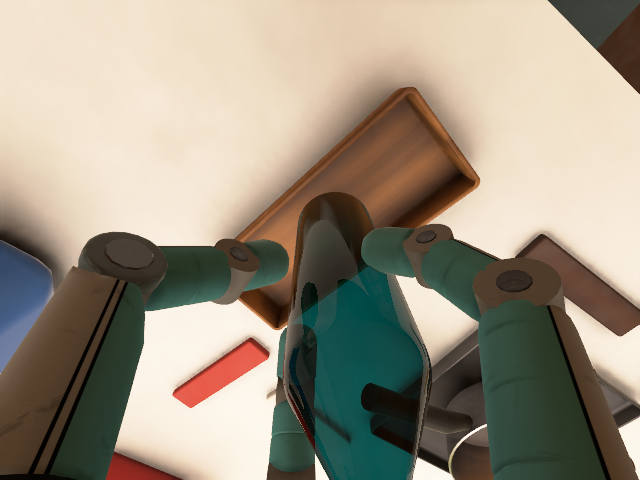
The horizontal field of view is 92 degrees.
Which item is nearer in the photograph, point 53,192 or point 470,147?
point 470,147

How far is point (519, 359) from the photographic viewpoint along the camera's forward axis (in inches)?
2.69

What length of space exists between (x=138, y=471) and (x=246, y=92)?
20.91 inches

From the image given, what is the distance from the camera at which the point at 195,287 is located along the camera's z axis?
4.13 inches

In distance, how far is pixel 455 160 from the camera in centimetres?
23.7

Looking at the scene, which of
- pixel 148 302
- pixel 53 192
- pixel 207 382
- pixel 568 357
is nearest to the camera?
pixel 568 357

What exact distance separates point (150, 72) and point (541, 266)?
0.281 metres

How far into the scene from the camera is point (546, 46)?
0.220m

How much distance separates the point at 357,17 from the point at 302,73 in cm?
5.3

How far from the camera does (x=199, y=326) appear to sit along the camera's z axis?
34.3cm

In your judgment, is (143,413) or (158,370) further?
(143,413)

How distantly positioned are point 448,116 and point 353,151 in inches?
3.06

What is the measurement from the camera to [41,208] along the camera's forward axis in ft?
0.955

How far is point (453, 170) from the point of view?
25.5 centimetres

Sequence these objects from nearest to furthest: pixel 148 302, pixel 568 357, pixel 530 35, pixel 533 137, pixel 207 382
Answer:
pixel 568 357, pixel 148 302, pixel 530 35, pixel 533 137, pixel 207 382

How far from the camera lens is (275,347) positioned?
1.150 ft

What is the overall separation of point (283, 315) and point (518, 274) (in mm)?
245

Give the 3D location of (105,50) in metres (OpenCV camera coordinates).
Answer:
(-0.162, -0.143, 0.233)

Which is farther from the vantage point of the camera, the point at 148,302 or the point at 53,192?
the point at 53,192

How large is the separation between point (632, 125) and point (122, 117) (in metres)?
0.404

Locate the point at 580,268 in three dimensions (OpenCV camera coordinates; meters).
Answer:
(0.237, 0.026, 0.281)

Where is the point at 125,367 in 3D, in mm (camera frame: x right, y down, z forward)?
(-43, 28, 69)

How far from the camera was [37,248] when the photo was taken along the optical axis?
0.310 metres
